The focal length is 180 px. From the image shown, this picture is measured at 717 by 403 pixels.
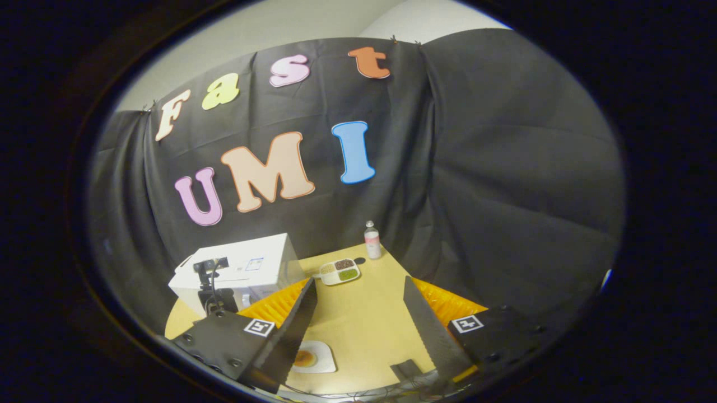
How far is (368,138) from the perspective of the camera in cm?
73.5

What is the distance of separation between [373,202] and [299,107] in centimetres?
59.2

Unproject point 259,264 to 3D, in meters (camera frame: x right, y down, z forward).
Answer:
(-0.267, 0.176, 0.398)

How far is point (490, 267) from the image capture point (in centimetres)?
59.3

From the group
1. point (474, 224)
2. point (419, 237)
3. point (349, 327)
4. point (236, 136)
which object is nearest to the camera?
point (349, 327)

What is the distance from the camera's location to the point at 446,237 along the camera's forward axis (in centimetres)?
86.0

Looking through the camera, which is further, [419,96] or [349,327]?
[419,96]

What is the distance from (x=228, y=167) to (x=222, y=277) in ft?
1.668

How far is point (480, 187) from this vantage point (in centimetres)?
60.7

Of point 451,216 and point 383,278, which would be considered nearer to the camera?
point 383,278

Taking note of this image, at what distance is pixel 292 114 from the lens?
61.6 cm

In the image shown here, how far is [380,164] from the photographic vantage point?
2.580ft

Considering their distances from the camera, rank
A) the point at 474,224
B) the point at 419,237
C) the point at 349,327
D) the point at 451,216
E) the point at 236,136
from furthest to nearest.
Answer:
the point at 419,237
the point at 451,216
the point at 474,224
the point at 236,136
the point at 349,327

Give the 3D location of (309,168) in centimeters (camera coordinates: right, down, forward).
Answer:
(-20.9, -17.8, 70.9)

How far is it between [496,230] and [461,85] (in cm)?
74.0

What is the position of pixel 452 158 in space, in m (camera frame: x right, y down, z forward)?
(0.424, -0.244, 0.711)

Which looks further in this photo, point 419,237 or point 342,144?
point 419,237

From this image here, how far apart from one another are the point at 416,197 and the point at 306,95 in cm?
76.0

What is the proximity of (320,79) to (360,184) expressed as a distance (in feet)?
1.967

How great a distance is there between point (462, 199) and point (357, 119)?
24.22 inches

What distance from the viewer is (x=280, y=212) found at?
2.371 ft

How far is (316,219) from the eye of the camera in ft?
2.569

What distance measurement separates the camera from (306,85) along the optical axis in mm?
593
